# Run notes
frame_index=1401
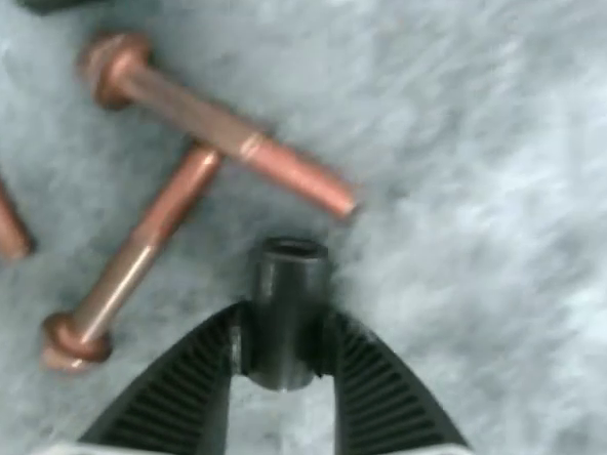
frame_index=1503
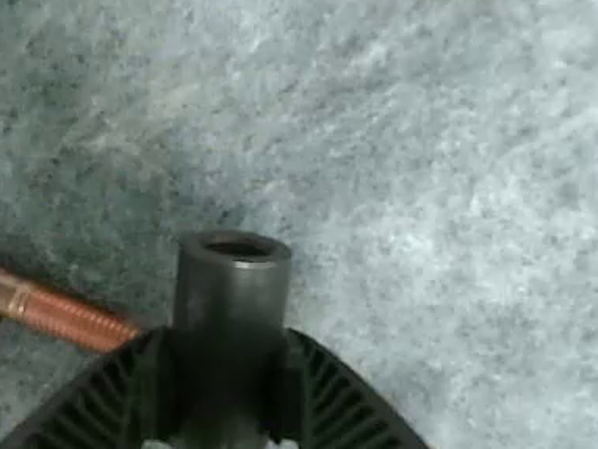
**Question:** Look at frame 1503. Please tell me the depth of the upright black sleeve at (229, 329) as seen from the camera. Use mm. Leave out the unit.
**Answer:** 111

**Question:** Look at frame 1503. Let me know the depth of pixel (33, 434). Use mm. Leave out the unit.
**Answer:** 92

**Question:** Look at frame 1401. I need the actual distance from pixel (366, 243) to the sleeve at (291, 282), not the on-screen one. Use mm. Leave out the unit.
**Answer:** 23

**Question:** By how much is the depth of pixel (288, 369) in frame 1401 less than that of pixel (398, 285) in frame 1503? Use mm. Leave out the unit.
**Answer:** 24

